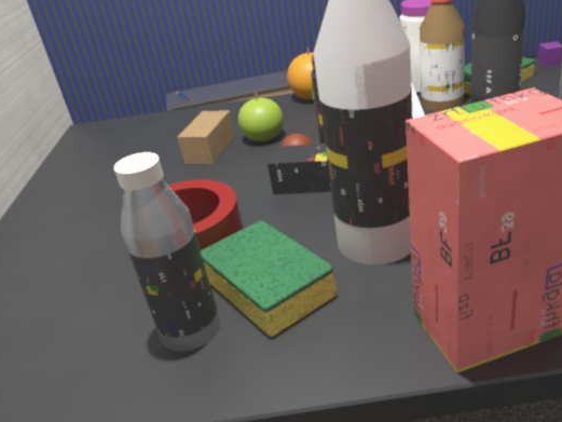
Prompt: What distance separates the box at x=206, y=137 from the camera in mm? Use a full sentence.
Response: Judging by eye, the box at x=206, y=137 is 716 mm from the camera.

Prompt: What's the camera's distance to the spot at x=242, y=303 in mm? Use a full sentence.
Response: The depth of the spot at x=242, y=303 is 471 mm.

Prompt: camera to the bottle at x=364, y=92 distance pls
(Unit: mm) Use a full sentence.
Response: The bottle at x=364, y=92 has a depth from the camera of 423 mm.

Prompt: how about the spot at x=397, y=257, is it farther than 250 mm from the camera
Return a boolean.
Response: true

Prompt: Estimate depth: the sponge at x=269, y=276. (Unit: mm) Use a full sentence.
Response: The camera depth at the sponge at x=269, y=276 is 466 mm.

